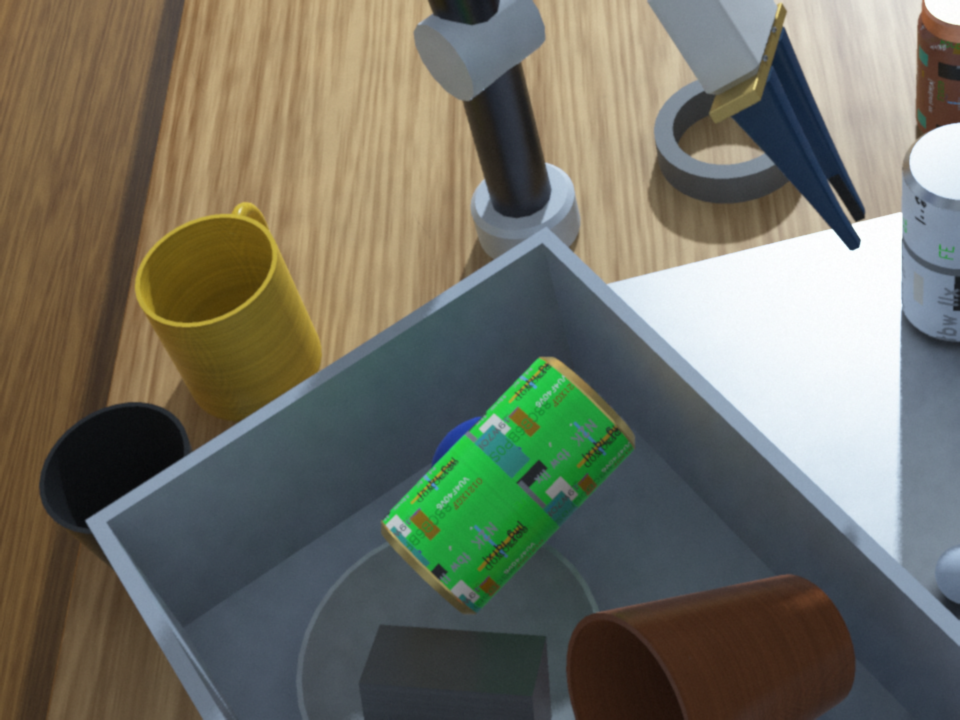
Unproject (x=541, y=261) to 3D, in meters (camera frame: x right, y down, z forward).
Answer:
(0.035, -0.056, 0.890)

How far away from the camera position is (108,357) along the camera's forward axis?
4.409 feet

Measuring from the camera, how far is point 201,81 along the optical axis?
1225 millimetres

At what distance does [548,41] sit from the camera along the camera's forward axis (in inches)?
46.12

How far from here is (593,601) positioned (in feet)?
2.694

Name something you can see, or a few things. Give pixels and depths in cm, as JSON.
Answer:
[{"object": "block", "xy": [455, 675], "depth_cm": 75.3}, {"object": "can", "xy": [508, 485], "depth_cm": 74.8}]

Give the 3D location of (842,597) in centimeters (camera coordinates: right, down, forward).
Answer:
(18.1, 11.9, 78.1)

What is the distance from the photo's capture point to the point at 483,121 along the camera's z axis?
0.953 meters

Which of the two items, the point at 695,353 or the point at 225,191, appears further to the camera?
the point at 225,191

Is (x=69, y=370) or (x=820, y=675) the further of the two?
(x=69, y=370)

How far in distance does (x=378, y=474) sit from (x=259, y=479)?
85 millimetres

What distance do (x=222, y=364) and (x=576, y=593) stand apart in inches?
10.68

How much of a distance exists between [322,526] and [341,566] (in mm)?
28

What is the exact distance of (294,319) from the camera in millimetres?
978

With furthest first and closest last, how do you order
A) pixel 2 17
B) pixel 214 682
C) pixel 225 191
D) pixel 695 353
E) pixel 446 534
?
pixel 2 17 → pixel 225 191 → pixel 695 353 → pixel 214 682 → pixel 446 534

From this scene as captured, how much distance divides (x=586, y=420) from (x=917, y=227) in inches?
9.72

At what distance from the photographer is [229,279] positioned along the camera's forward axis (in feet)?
3.373

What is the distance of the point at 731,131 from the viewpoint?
1.076m
